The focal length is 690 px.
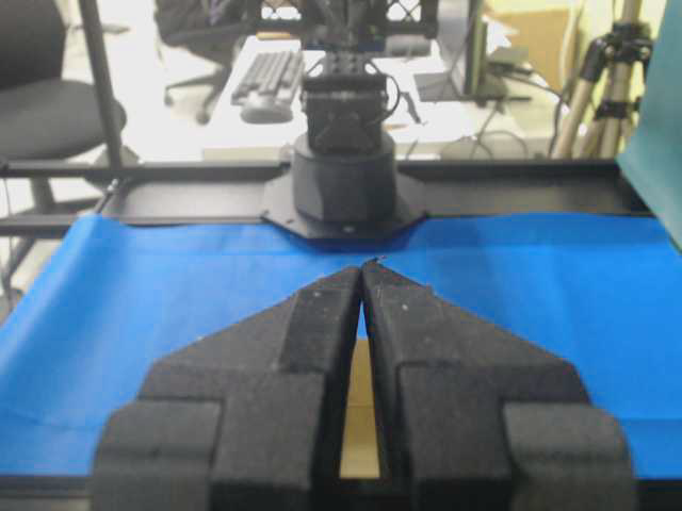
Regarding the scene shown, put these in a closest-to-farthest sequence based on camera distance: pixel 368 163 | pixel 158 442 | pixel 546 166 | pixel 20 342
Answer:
pixel 158 442 → pixel 20 342 → pixel 368 163 → pixel 546 166

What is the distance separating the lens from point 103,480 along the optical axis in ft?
0.265

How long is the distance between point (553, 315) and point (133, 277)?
0.407m

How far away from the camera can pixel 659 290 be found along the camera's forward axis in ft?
2.112

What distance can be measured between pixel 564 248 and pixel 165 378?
26.60 inches

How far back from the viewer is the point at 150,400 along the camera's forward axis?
8.2 cm

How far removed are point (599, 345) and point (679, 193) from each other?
0.732 feet

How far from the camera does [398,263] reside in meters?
0.691

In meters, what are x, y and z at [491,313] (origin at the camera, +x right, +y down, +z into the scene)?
(0.139, 0.043, 0.619)

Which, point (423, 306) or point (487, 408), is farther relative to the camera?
point (423, 306)

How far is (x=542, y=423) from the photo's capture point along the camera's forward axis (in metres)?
0.079

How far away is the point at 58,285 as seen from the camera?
0.671 meters

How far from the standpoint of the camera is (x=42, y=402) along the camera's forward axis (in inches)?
21.43

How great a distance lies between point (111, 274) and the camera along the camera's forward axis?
70.1cm

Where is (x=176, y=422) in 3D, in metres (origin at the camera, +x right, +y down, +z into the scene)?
(-0.019, 0.018, 0.081)

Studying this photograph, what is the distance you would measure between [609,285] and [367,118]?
283mm

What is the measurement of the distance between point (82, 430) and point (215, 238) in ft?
0.956

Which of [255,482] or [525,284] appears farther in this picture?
[525,284]

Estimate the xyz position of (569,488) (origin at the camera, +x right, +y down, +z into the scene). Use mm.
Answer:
(26, 25, 78)

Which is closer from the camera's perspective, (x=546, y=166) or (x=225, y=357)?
(x=225, y=357)

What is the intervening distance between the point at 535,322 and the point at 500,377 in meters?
0.539

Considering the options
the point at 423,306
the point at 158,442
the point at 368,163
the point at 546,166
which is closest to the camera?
the point at 158,442

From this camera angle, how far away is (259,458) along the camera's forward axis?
0.083m
